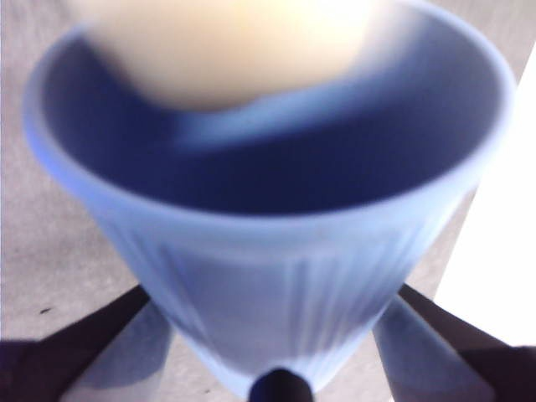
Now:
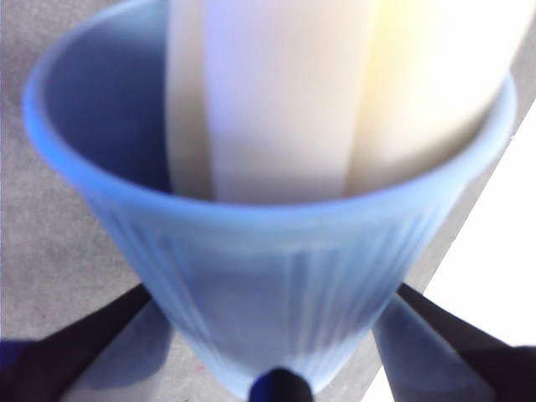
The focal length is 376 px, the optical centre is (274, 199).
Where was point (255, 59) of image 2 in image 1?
out of view
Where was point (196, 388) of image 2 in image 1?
hidden
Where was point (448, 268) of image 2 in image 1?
[490, 192]
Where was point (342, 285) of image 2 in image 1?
moved
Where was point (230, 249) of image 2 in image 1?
moved
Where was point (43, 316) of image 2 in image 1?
[15, 253]
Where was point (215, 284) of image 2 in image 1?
moved
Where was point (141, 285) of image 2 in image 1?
on the gripper
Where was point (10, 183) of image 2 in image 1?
out of view
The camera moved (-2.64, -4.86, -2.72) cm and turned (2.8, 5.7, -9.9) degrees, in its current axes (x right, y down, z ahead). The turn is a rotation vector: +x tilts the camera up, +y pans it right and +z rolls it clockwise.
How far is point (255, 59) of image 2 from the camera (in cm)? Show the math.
Match in image 1: out of view, so can't triangulate
Depth ≈ 9.2 cm
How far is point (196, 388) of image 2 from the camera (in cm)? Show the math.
Match in image 1: hidden, so can't triangulate
Depth ≈ 33.5 cm
